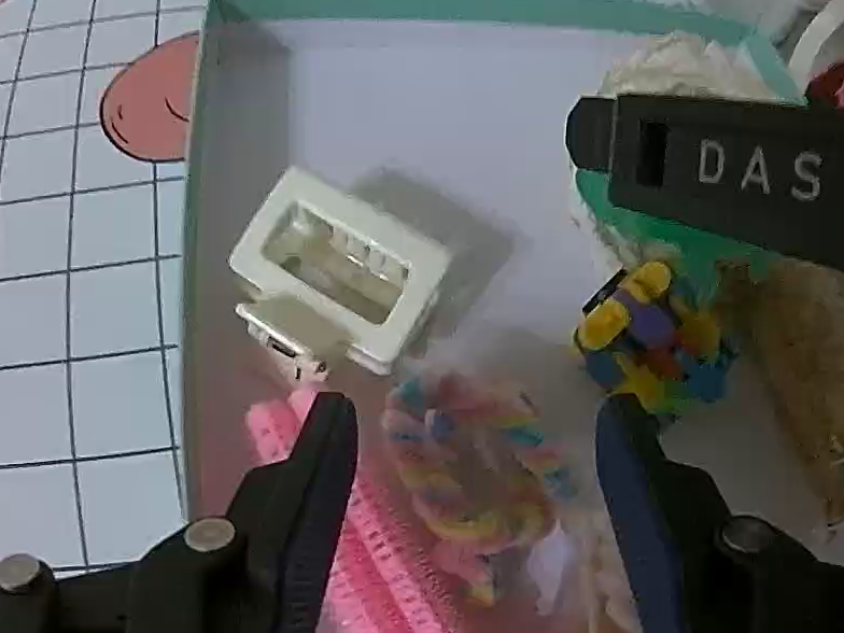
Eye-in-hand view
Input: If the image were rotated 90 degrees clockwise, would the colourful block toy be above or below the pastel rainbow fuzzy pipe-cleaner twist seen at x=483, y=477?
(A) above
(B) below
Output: (B) below
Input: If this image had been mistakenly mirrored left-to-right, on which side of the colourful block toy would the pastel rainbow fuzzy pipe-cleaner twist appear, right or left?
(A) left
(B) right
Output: (B) right
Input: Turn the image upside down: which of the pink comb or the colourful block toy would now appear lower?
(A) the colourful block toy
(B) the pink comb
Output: (A) the colourful block toy
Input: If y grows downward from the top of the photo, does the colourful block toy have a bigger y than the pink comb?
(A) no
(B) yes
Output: (A) no
